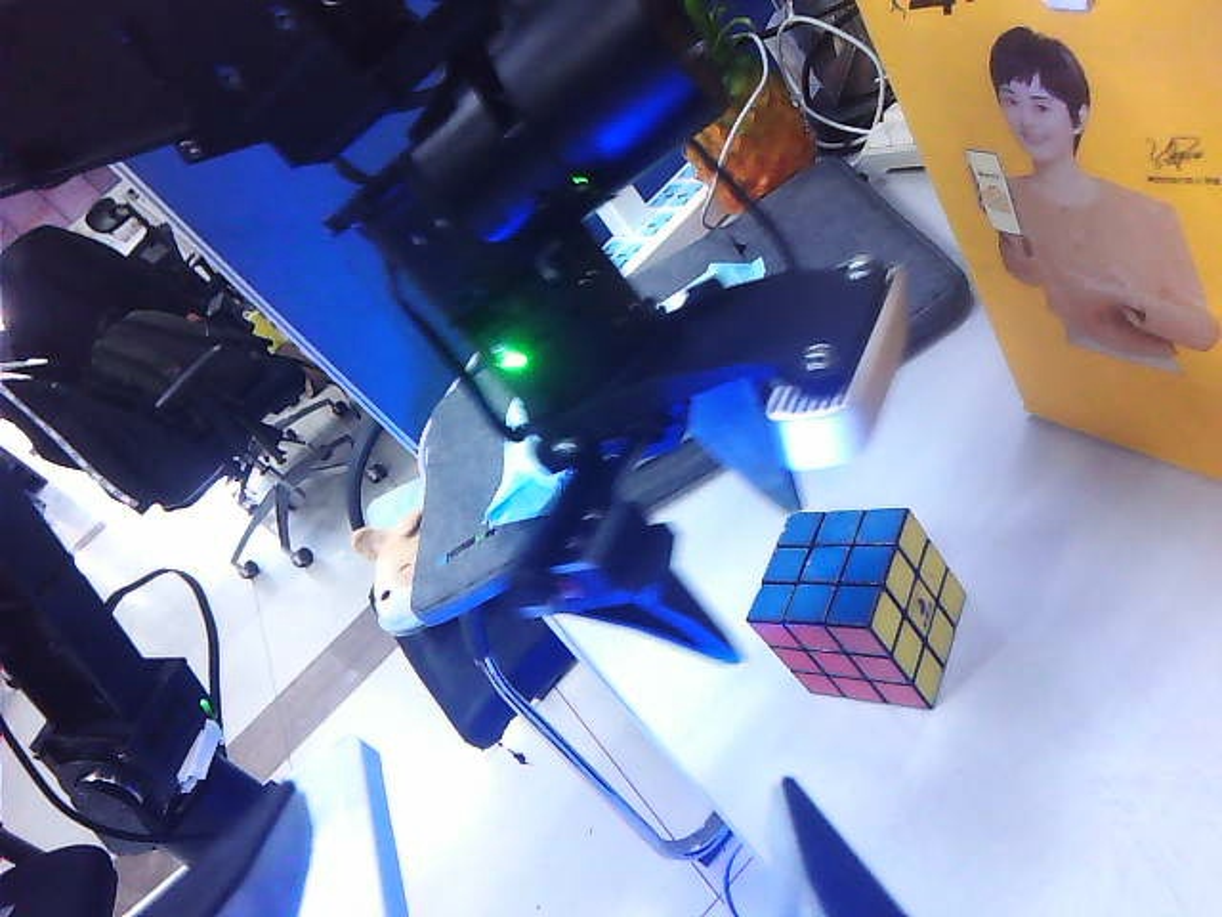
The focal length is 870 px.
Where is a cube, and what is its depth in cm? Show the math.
Position in the image: (860, 602)
Edges: (764, 573), (955, 628)
Size in the image = √((955 - 764)² + (628 - 573)²) = 199 px
Real size ≈ 8.1 cm
Distance from the camera = focal length × real size / size in the image = 870 × 8.1 / 199 = 35.4 cm
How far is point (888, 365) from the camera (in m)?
0.23
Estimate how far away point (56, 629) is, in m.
0.42
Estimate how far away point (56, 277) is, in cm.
279.0
